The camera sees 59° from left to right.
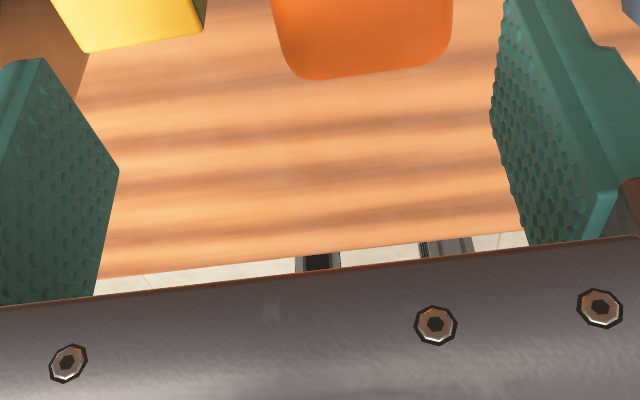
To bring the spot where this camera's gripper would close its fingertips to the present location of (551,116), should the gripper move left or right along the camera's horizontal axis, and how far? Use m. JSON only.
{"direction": "right", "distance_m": 0.046}

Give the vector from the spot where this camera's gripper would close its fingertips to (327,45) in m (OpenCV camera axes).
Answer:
(0.010, -0.017, 0.025)

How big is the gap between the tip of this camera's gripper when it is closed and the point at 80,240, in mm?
56

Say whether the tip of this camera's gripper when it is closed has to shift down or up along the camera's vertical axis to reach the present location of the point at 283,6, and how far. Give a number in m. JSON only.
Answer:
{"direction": "up", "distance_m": 0.025}

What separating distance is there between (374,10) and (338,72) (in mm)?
22

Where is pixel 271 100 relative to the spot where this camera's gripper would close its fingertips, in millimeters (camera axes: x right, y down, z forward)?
(-21, -35, 213)

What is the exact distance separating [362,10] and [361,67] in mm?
19

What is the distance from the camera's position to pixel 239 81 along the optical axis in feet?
1.078

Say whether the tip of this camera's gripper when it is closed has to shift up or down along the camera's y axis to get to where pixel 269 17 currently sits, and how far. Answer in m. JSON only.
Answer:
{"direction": "up", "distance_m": 0.070}

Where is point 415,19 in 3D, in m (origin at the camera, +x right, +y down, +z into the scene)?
(0.025, -0.047, 0.149)

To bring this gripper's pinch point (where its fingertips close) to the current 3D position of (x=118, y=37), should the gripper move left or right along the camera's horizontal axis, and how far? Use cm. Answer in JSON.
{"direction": "left", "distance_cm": 5.4}

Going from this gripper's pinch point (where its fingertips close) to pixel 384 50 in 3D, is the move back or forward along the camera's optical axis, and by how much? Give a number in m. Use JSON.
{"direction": "forward", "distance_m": 0.027}

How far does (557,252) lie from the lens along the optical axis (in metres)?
0.066

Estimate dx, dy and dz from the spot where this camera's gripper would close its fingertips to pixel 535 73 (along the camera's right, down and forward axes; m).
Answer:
(0.046, 0.003, -0.030)

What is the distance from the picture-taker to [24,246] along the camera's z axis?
102 millimetres

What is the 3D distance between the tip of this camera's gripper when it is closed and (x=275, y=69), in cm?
20.1

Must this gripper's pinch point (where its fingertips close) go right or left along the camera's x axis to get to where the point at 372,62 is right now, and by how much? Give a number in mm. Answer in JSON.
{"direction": "right", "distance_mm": 23}

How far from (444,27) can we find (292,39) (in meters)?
0.042

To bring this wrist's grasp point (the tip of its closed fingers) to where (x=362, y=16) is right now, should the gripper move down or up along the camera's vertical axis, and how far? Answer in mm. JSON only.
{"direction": "up", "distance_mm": 23}

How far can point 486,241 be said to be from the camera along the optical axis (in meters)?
1.850
